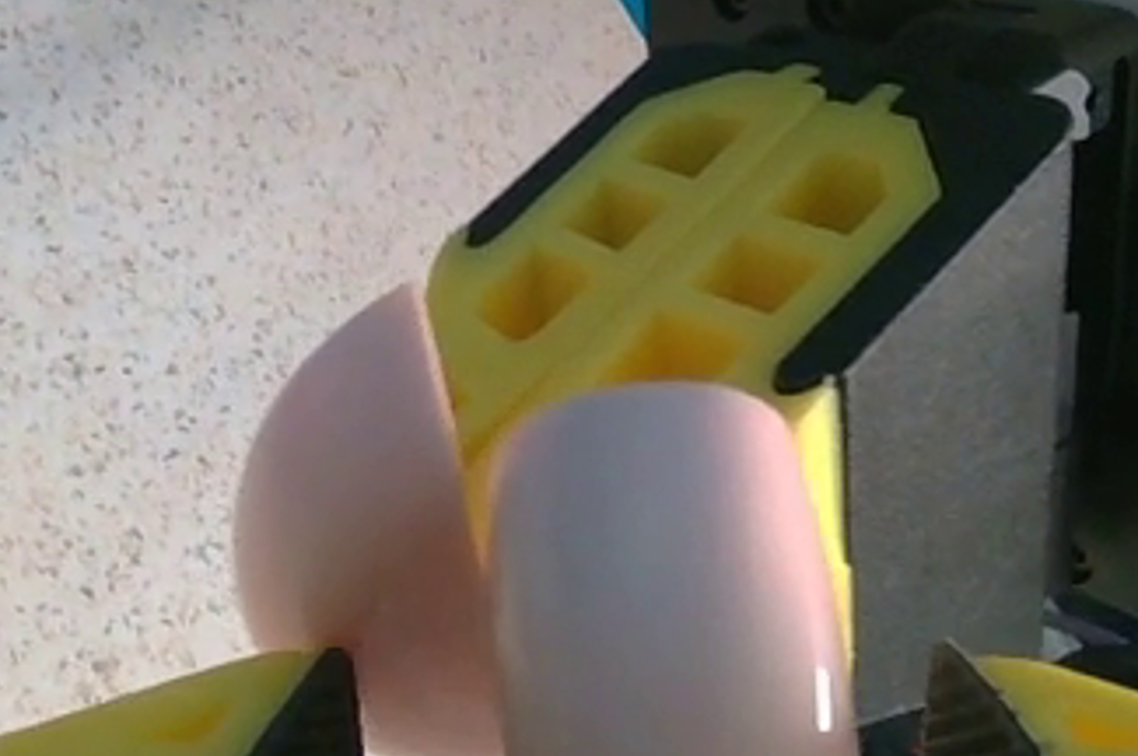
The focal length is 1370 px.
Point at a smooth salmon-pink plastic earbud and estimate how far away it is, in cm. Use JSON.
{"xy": [674, 666], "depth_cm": 7.2}
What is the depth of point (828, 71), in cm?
14.0
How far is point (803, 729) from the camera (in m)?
0.074
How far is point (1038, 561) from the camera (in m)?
0.135
